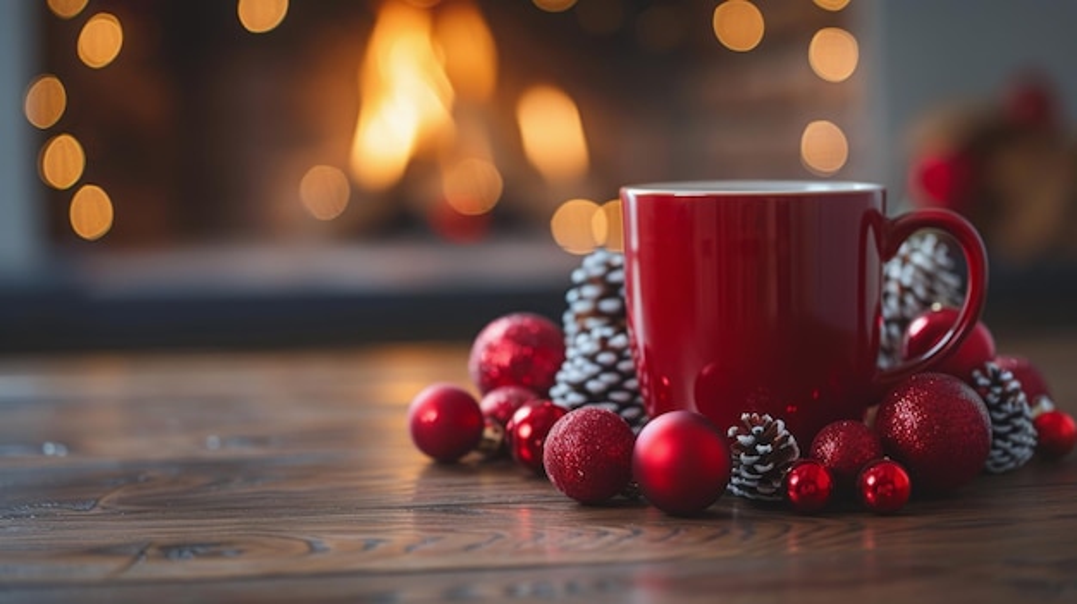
Can you tell how far the spot at pixel (764, 314) is from the camera in mm? Number only.
Answer: 643
Estimate the distance between the camera and the pine cone at pixel (599, 343). Report lengths in mm. Number only.
Answer: 712
How far into the scene is the glittery red bauble at pixel (935, 431), counting from the camera in mm? Number only.
Answer: 632
What is the true 3D distance from the glittery red bauble at pixel (935, 431) to the glossy red ceramic mug at pixel (773, 298) in mm? Number only.
Answer: 64
What is the Euclidean distance between the spot at pixel (771, 286) and the frosted pine cone at pixel (916, 289) in mm? Number only.
Answer: 125
Give me the range from the camera to the frosted pine cone at pixel (916, 289). Report lengths in mm. Number only.
Answer: 749
